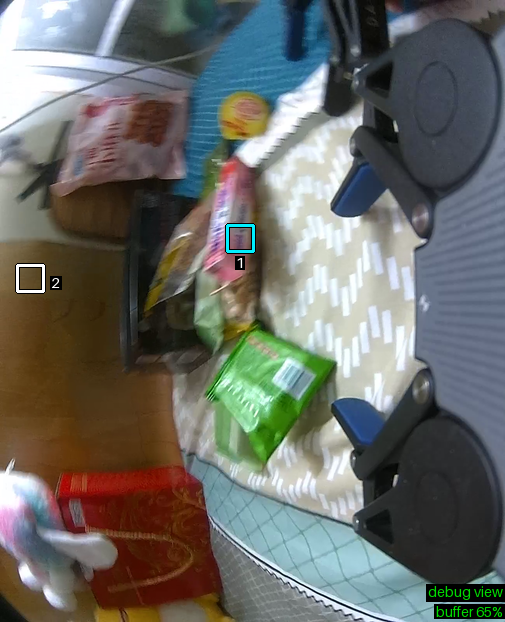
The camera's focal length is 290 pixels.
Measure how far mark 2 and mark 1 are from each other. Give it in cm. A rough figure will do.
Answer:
37 centimeters
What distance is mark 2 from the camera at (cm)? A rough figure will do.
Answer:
33 centimeters
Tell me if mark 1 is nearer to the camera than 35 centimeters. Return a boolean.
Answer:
true
